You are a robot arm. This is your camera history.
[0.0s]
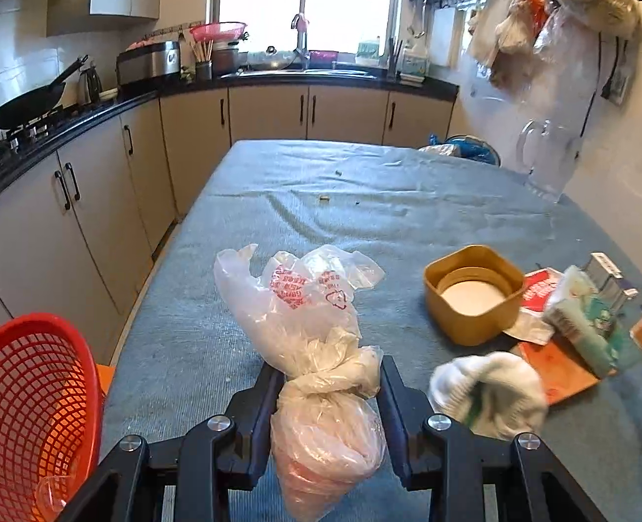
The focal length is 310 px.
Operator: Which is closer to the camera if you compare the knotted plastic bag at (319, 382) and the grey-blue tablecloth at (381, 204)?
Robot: knotted plastic bag
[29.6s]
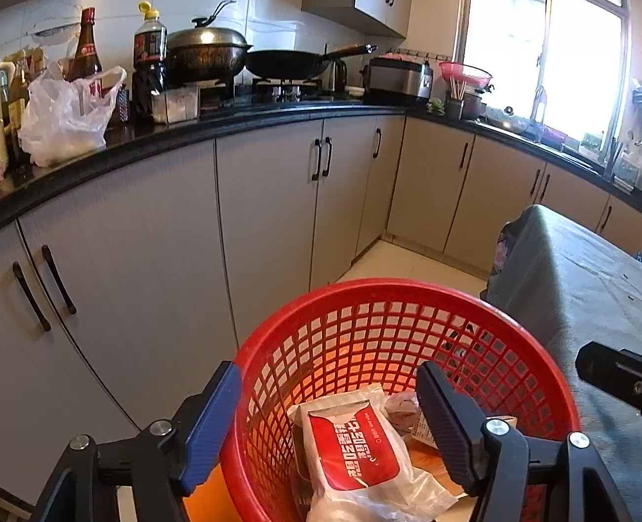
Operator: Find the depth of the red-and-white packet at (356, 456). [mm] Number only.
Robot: 134
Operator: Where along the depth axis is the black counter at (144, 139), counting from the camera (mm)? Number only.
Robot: 397
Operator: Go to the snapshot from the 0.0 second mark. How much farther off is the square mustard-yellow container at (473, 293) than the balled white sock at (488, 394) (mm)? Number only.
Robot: 87
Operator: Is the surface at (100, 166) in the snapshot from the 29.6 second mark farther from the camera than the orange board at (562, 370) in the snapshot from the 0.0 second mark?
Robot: yes
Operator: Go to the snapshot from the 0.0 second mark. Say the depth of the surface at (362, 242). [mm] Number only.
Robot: 280
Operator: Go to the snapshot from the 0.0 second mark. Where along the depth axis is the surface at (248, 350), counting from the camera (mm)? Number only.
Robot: 178
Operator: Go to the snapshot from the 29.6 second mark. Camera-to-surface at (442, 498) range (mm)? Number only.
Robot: 107
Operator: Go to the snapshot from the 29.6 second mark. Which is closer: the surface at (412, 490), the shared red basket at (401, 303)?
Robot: surface at (412, 490)
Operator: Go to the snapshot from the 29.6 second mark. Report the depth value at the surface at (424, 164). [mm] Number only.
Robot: 1425
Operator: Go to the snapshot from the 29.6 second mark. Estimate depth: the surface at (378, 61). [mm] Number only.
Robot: 1278
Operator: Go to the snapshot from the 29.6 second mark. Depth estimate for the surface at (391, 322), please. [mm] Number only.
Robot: 231
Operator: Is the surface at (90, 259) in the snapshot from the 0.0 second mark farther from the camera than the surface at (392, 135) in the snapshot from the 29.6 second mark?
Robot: no
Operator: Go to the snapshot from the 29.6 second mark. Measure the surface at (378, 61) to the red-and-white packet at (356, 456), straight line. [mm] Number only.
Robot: 1620
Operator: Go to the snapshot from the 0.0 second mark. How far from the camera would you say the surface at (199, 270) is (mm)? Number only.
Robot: 234
